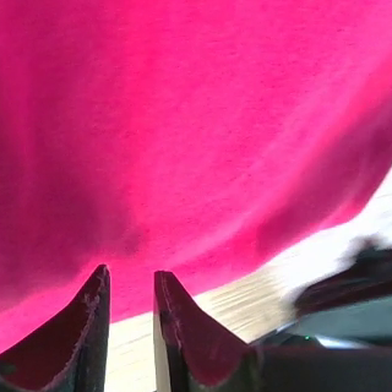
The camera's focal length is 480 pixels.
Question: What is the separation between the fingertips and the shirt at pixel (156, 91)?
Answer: The shirt at pixel (156, 91) is 5.9 cm away.

